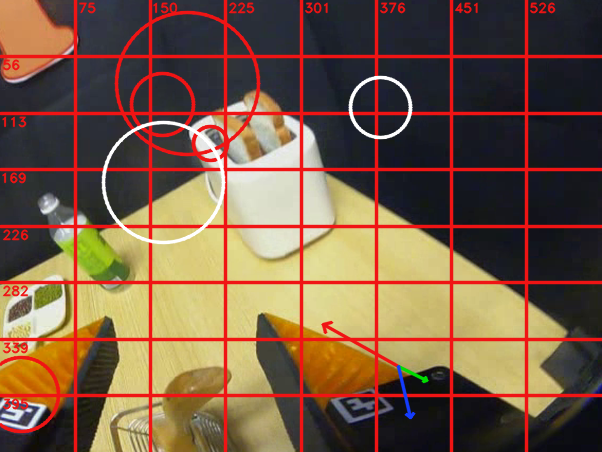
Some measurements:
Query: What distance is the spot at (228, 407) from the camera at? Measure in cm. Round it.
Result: 32 cm
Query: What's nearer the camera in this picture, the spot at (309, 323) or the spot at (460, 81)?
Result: the spot at (309, 323)
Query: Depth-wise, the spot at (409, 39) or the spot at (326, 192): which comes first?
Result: the spot at (326, 192)
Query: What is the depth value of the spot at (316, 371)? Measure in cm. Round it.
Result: 11 cm
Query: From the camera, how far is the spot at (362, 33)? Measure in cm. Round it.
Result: 61 cm
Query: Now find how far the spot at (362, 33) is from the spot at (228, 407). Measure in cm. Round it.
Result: 75 cm
